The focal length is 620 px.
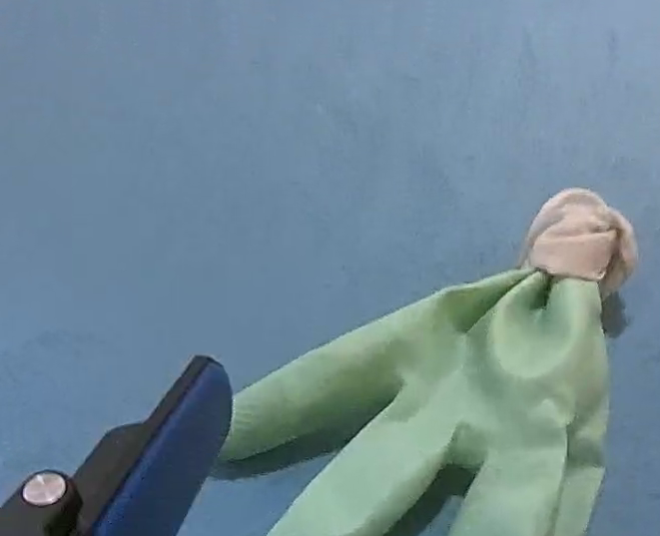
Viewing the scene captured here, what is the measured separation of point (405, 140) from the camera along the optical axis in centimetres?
26.9

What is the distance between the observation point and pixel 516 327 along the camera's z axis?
0.165 meters

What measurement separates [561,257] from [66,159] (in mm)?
259

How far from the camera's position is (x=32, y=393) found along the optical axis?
8.11 inches

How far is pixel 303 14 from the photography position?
38.4 centimetres

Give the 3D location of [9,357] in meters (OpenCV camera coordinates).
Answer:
(-0.129, 0.038, 0.220)

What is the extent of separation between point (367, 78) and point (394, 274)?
0.461 feet

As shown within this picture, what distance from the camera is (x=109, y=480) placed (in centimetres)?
8.2

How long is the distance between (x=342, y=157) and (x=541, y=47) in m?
0.140

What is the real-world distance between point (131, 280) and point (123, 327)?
0.023 meters

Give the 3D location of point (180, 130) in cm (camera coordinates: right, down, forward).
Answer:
(-7.9, -6.8, 30.6)

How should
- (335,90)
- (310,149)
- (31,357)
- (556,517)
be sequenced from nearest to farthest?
(556,517) → (31,357) → (310,149) → (335,90)

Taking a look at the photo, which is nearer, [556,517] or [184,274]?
[556,517]

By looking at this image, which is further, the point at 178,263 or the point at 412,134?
the point at 412,134

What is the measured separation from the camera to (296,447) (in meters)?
0.177

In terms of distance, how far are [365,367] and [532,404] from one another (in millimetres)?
46

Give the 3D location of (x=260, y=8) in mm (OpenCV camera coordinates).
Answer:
(-55, -178, 403)

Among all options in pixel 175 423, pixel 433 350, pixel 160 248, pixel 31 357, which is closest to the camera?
pixel 175 423

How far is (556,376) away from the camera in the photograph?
15.2 cm

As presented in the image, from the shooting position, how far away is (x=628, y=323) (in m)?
0.182

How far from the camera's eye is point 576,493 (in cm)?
14.4

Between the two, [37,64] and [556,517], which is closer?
[556,517]

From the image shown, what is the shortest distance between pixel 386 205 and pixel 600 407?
119 millimetres
